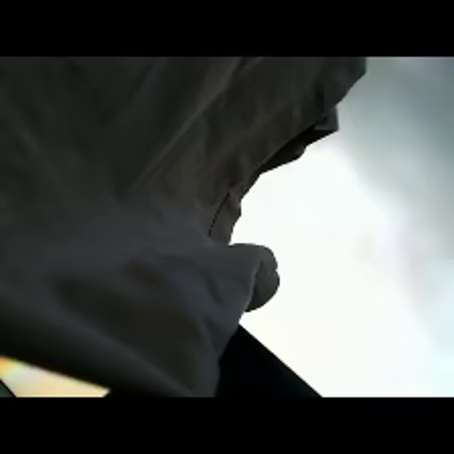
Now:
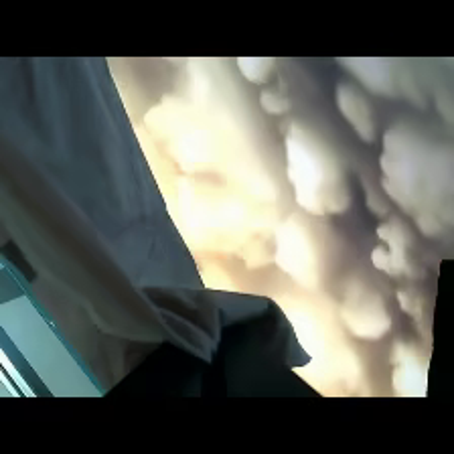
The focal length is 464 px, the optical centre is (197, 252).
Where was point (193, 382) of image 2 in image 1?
on the gripper
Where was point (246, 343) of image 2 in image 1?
on the gripper
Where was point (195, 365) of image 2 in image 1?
on the gripper
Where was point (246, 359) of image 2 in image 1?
on the gripper
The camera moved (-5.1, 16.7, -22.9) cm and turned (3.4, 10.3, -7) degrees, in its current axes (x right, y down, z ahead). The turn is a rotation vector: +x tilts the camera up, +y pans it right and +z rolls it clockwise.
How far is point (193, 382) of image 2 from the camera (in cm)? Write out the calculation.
In image 1: it moves with the camera, so can't triangulate
Depth by eye ≈ 14.0 cm
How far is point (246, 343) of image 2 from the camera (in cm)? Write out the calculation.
In image 1: it moves with the camera, so can't triangulate
Depth by eye ≈ 15.7 cm
